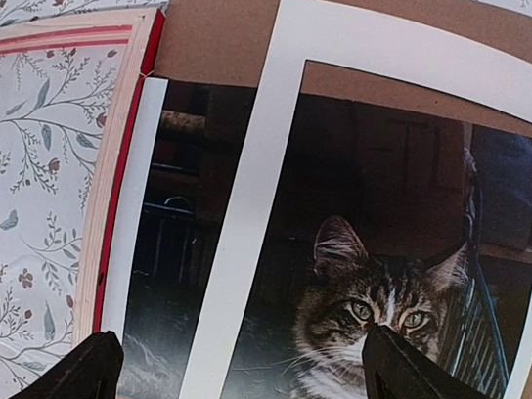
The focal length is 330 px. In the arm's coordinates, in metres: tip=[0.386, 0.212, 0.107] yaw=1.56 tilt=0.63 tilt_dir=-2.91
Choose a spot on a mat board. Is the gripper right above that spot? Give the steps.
Mat board: pixel (243, 192)
Where the gripper would land: (267, 296)
Offset right in the image ≈ -0.012 m
Offset up in the image ≈ 0.062 m
Image right, in the arm's axes = (cos(yaw), sin(yaw)) = (cos(1.56), sin(1.56)) = (0.011, 1.000)
Image up, in the arm's axes = (-sin(yaw), cos(yaw)) = (-1.000, 0.011)
Move = offset right * image right + offset up * image up = -0.012 * (0.011, 1.000) + 0.062 * (-1.000, 0.011) = (-0.062, -0.011) m
New position = tip + move = (0.386, 0.212) + (-0.062, -0.011) = (0.324, 0.201) m
Distance to move = sqrt((-0.062)^2 + (-0.011)^2) = 0.063 m
Lined up (within 0.02 m)? 0.063 >= 0.02, so no
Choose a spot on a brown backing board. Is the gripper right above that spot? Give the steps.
Brown backing board: pixel (214, 35)
Where the gripper would land: (267, 296)
Offset right in the image ≈ -0.029 m
Offset up in the image ≈ 0.170 m
Image right, in the arm's axes = (cos(yaw), sin(yaw)) = (cos(1.56), sin(1.56)) = (0.011, 1.000)
Image up, in the arm's axes = (-sin(yaw), cos(yaw)) = (-1.000, 0.011)
Move = offset right * image right + offset up * image up = -0.029 * (0.011, 1.000) + 0.170 * (-1.000, 0.011) = (-0.170, -0.027) m
New position = tip + move = (0.386, 0.212) + (-0.170, -0.027) = (0.216, 0.185) m
Distance to move = sqrt((-0.170)^2 + (-0.027)^2) = 0.172 m
Lined up (within 0.02 m)? 0.172 >= 0.02, so no
